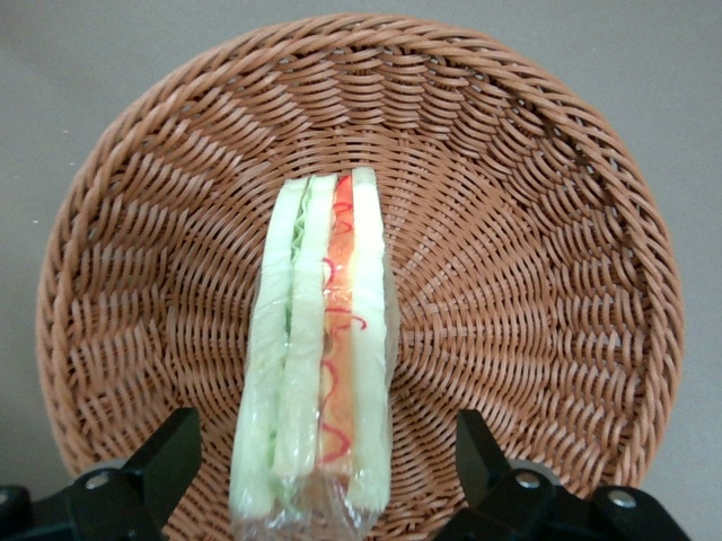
Q: distance between the point at <660, 52> and the sandwich at <318, 361>?
(A) 0.255 metres (B) 0.125 metres
=> (A)
How far into the scene is the sandwich at <318, 361>, counting from the camera?
(A) 0.215 metres (B) 0.148 metres
=> (B)
distance from the point at <701, 423> to the reddish-brown wicker basket at <530, 249>?
(A) 0.802 metres (B) 0.466 metres (C) 0.158 metres (D) 0.271 metres
=> (C)
